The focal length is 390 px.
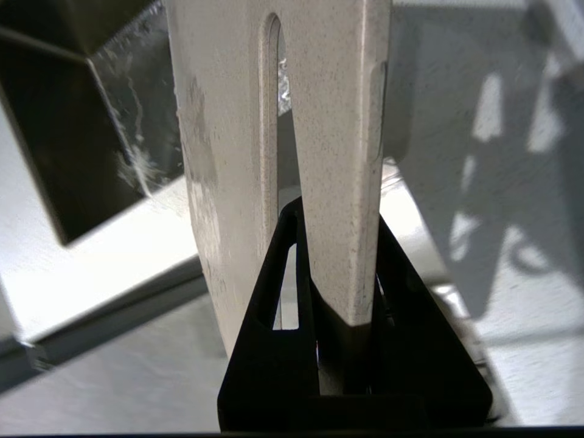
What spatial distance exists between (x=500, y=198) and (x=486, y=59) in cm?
13.5

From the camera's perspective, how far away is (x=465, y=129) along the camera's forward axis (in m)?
0.388

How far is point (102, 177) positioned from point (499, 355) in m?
0.727

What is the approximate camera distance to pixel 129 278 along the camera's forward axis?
0.538 meters

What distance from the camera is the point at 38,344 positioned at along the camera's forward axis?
737mm

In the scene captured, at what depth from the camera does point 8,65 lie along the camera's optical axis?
27.38 inches

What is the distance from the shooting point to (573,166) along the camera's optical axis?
0.358 metres

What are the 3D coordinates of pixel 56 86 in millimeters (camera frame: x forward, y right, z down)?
(763, -465, -262)

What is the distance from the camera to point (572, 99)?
0.354 m

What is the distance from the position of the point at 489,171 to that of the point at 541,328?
6.31 inches

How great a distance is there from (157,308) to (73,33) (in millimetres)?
655

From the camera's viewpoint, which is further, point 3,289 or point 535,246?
point 3,289

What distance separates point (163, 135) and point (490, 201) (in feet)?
2.117

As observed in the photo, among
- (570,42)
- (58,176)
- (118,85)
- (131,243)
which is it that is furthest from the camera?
(118,85)

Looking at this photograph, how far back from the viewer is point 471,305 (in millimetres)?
397

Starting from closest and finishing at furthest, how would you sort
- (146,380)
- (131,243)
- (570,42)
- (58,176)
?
(570,42) → (131,243) → (58,176) → (146,380)

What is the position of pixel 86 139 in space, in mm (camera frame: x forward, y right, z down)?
(774, -412, -159)

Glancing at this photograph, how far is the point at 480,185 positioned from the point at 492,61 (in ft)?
0.393

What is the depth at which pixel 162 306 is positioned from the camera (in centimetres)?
103.1

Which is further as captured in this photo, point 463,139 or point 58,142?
point 58,142

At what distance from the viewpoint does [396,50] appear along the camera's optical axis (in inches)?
16.00

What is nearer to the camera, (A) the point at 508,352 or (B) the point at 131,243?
(A) the point at 508,352

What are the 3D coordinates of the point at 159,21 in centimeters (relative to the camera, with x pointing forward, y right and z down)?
(77.1, -26.4, -39.2)
